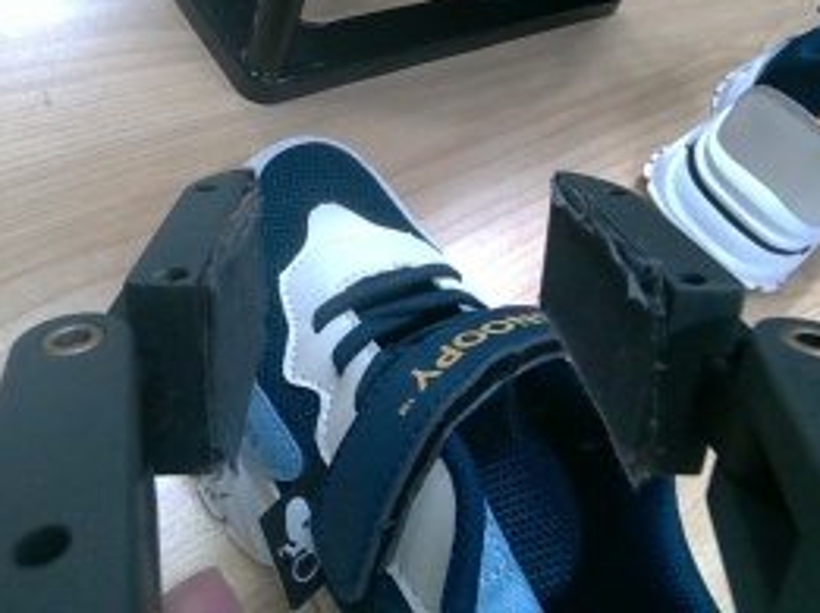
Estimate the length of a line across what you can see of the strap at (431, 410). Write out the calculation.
Physical span ≈ 6.4 cm
Edge pixels: (319, 543), (518, 309)
Apparent span = √((518 − 319)² + (543 − 309)²) = 307 px
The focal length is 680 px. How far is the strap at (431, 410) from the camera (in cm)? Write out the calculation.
Depth = focal length × physical span / apparent span = 680 × 6.4 / 307 = 14.2 cm
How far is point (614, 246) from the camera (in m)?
0.09
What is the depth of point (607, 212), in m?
0.09
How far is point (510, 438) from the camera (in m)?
0.16
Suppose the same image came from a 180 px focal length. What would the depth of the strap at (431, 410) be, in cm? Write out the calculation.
Depth = focal length × physical span / apparent span = 180 × 6.4 / 307 = 3.8 cm
